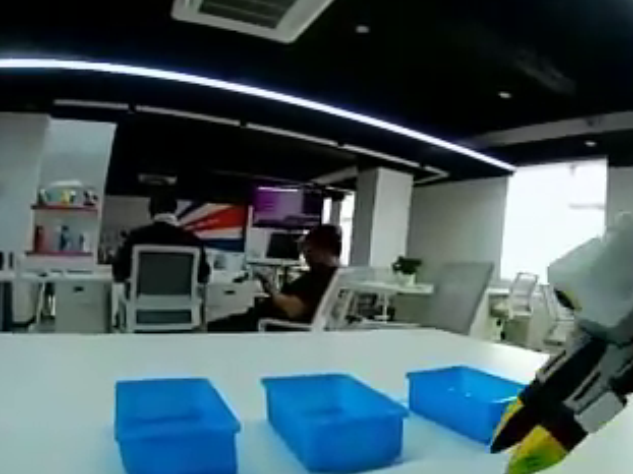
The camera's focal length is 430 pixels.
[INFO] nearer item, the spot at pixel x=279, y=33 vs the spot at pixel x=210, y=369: The spot at pixel x=210, y=369
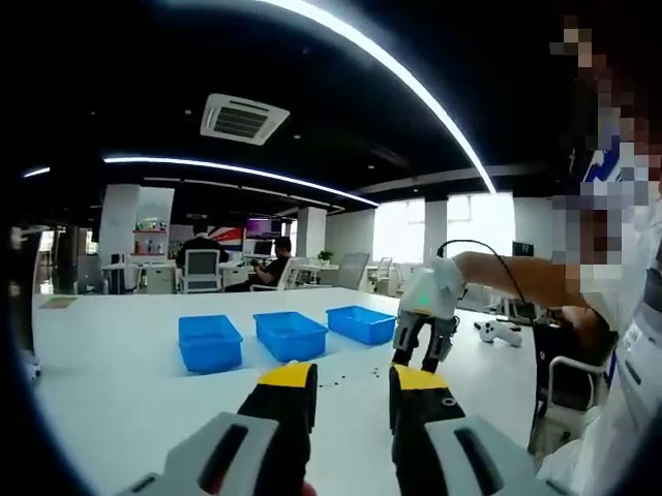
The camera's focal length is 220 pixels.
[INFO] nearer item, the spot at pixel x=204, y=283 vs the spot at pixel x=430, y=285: The spot at pixel x=430, y=285
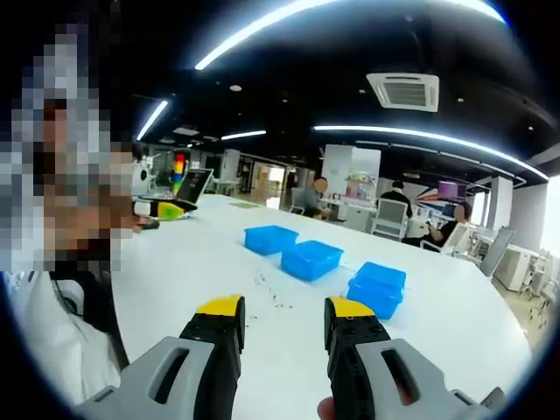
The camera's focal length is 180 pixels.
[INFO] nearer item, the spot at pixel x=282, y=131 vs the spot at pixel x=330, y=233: The spot at pixel x=330, y=233
